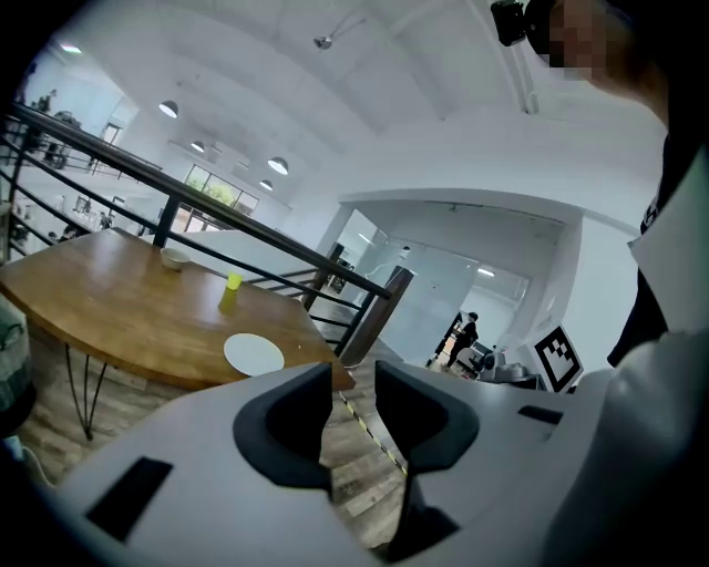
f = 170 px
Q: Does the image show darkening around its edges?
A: Yes, the corners of the image are dark, as is typical of a wide-angle lens.
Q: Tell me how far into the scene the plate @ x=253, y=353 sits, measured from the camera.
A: The plate @ x=253, y=353 sits about 0.39 m away.
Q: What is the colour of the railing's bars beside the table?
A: The bars of the railing are black.
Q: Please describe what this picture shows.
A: The picture shows a wide-angle view past a gripper's dark jaws towards a wooden table bearing a few pieces of tableware, next to a railing in a bright indoor space with people nearby.
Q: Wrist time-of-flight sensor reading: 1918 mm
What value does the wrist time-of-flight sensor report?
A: The wrist time-of-flight sensor reports 1918 mm.
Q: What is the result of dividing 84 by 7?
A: Dividing 84 by 7 gives 12.
